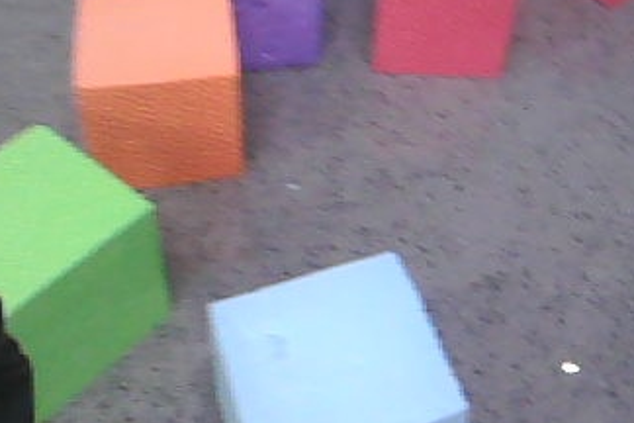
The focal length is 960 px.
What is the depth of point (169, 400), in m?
0.330
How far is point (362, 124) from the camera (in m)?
0.425
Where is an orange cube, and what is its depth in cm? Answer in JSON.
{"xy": [157, 67], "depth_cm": 35.6}
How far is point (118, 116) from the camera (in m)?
0.360
